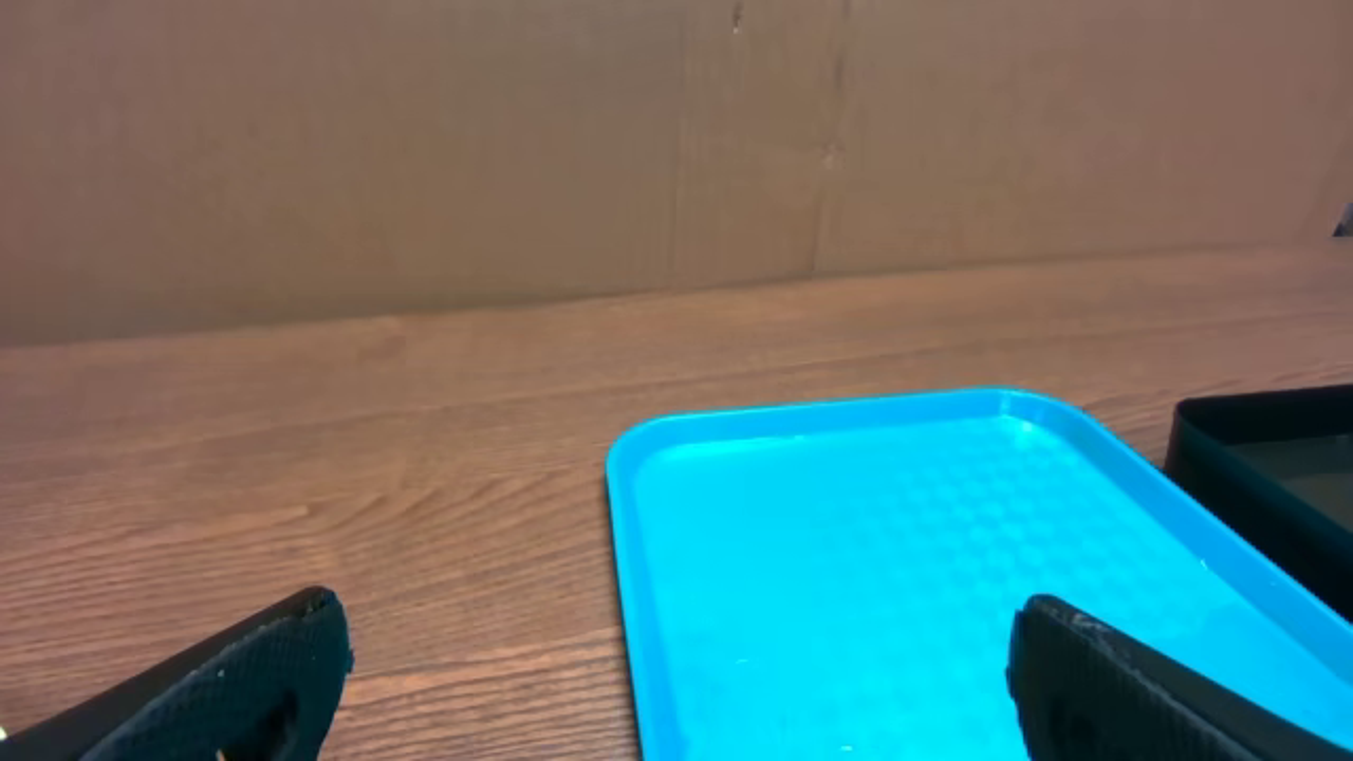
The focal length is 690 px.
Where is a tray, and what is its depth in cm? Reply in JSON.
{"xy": [848, 531], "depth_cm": 35.5}
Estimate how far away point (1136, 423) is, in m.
0.45
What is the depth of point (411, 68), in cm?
49.7
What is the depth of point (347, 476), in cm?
39.2
